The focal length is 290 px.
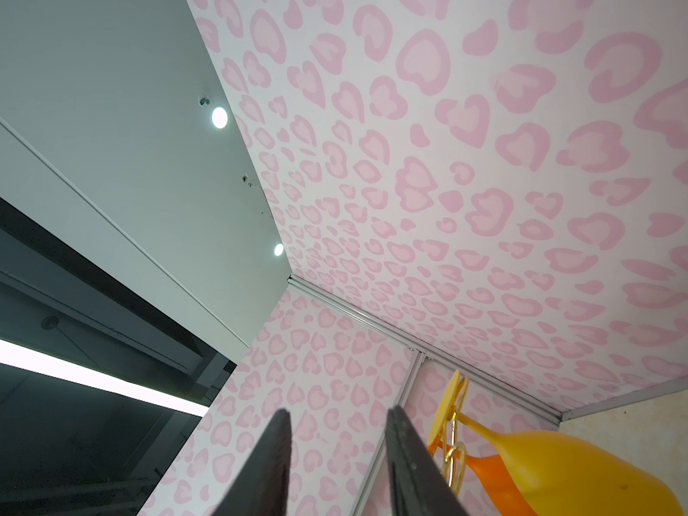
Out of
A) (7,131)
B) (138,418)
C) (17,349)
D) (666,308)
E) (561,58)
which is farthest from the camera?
(138,418)

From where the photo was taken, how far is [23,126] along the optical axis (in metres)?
1.123

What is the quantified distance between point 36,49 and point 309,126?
136.9 centimetres

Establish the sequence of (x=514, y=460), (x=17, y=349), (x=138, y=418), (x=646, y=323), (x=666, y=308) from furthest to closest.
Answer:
1. (x=138, y=418)
2. (x=17, y=349)
3. (x=646, y=323)
4. (x=666, y=308)
5. (x=514, y=460)

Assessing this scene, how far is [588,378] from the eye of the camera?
0.650 meters

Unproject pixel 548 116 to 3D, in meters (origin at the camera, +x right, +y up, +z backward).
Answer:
(0.237, 0.154, -0.345)

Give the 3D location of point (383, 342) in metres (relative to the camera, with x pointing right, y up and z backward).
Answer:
(0.135, -0.276, -1.009)

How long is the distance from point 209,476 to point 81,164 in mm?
1409

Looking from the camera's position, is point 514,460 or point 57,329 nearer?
point 514,460

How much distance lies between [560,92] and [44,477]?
389.5cm

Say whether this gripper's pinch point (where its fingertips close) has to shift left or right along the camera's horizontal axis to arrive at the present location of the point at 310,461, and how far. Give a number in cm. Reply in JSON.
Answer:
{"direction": "left", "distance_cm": 9.6}

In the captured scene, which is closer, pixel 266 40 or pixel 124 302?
pixel 266 40

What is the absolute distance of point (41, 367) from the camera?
1.411 m

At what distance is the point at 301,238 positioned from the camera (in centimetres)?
92.4

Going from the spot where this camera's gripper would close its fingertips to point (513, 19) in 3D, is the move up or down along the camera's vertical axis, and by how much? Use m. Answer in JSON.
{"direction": "up", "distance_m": 0.278}

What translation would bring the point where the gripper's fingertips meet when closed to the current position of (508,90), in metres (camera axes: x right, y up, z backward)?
(0.197, 0.235, -0.253)

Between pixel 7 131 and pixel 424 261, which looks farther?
pixel 7 131

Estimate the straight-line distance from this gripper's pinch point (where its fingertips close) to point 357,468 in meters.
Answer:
0.903

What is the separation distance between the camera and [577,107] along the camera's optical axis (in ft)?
1.063

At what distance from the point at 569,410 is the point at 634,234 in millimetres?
626

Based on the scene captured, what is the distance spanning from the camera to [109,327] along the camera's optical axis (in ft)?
7.064

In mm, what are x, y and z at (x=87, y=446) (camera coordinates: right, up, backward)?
(-2373, -1623, -2567)

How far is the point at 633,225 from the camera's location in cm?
38.0

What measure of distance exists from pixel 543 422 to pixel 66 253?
2.557 metres

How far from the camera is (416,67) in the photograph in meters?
0.382

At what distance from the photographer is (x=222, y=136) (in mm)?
1946

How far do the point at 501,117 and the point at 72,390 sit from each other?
3.356 metres
